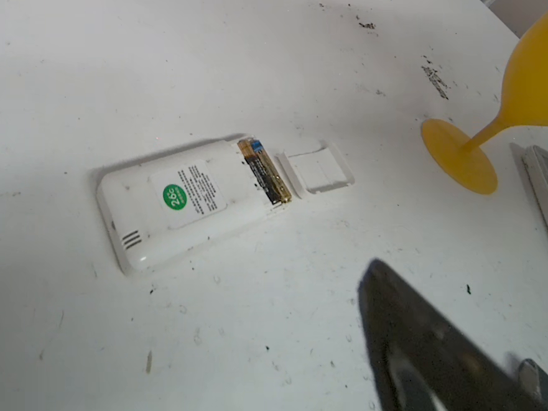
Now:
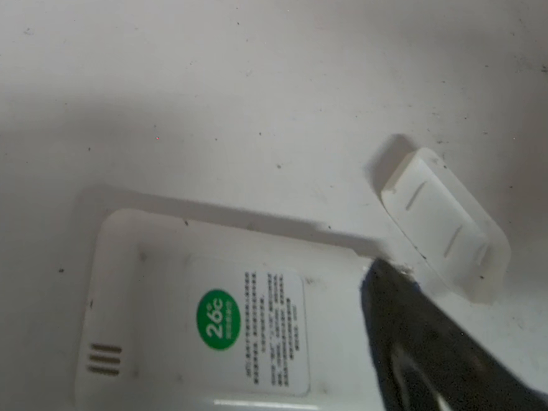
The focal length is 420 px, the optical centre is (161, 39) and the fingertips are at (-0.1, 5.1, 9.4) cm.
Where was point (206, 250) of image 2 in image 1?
[155, 171]
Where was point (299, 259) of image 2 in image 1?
[200, 154]
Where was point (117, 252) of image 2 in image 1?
[114, 192]
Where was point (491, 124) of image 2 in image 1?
[336, 120]
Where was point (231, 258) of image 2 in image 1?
[168, 169]
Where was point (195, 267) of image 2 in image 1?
[153, 181]
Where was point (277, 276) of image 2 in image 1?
[193, 166]
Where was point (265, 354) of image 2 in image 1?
[202, 200]
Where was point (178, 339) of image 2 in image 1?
[160, 213]
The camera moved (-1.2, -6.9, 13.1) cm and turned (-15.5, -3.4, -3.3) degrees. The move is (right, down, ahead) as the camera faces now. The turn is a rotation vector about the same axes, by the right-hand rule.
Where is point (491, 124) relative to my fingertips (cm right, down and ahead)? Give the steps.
In image 1: (336, 120)
Lens distortion: small
With the camera's turn undone = (336, 120) rotated by (15.5, 3.4, 3.3) degrees = (361, 17)
Disparity in x = 361 - 491 = -130 px
Pixels from centre = 361 - 161 = 200 px
Depth = (focal length * move right - pixels from centre * move ahead) / disparity = (420 * (-1.2) - 200 * 13.1) / (-130) = (-504 - 2620) / (-130) = -3124 / (-130) = 24.0 cm
Right of the camera ~ 18.9 cm
Down from the camera ~ 4.5 cm
From the fingertips = (right, down, depth) - fingertips = (18.9, 4.5, 24.0) - (-0.1, 5.1, 9.4) = (19.0, -0.6, 14.6) cm
Between the fingers? no
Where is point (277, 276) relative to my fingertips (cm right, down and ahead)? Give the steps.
In image 1: (193, 166)
Lens distortion: small
With the camera's turn undone = (193, 166) rotated by (15.5, 3.4, 3.3) degrees = (213, 51)
Disparity in y = 51 - 276 = -225 px
Pixels from centre = 51 - 39 = 12 px
Depth = (focal length * move down - pixels from centre * move ahead) / disparity = (420 * (-6.9) - 12 * 13.1) / (-225) = (-2898 - 157.2) / (-225) = -3055.2 / (-225) = 13.6 cm
Right of the camera ~ 3.8 cm
Down from the camera ~ 7.2 cm
From the fingertips = (right, down, depth) - fingertips = (3.8, 7.2, 13.6) - (-0.1, 5.1, 9.4) = (3.9, 2.1, 4.2) cm
Between the fingers? no
